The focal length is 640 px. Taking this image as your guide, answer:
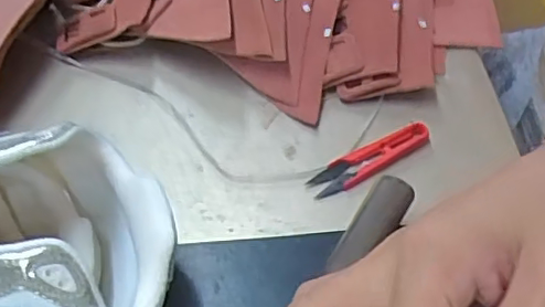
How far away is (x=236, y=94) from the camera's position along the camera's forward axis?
522 mm

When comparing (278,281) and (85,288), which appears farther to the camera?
(278,281)

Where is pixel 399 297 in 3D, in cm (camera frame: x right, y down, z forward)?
(4.0, 4.5, 19.5)

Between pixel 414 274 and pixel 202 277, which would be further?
pixel 202 277

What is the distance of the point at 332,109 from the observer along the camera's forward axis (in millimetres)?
512

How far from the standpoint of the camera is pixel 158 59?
545mm

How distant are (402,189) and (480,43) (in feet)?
0.698

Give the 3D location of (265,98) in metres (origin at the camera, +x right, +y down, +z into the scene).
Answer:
(-0.004, -0.043, 0.515)

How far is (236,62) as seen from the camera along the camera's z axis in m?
0.516

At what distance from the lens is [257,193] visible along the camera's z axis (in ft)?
1.522

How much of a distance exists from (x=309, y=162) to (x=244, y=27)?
0.124m

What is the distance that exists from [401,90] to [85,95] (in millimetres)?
248

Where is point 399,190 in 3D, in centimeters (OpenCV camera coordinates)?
(8.3, 2.4, 40.7)

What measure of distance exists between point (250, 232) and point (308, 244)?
0.175 ft

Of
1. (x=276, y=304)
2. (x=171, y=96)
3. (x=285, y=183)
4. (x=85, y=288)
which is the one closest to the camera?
(x=85, y=288)

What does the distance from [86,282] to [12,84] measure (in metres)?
0.275

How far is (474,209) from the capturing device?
20.4 centimetres

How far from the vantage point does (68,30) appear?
568mm

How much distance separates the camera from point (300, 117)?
0.503 metres

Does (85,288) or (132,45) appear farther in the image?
(132,45)

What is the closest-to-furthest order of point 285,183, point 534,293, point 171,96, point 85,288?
point 534,293
point 85,288
point 285,183
point 171,96

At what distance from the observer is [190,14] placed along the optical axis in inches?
21.14

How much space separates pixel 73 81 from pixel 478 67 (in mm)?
333
